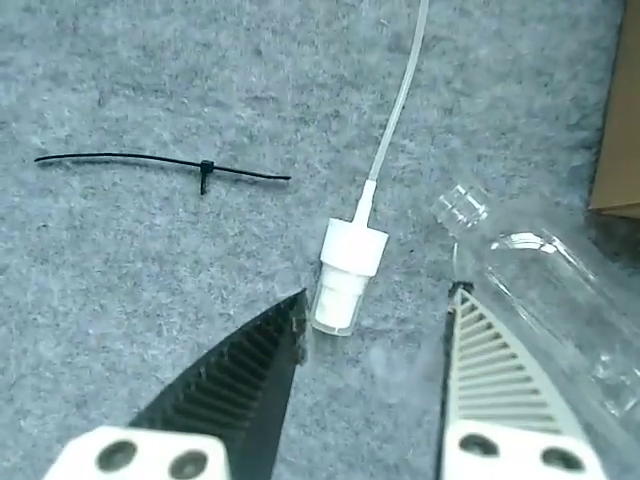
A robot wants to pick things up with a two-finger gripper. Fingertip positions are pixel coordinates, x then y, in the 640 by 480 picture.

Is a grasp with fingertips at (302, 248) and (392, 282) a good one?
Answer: Yes

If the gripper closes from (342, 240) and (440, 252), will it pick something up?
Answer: No

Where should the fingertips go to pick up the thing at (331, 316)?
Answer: [[295, 243], [407, 271]]

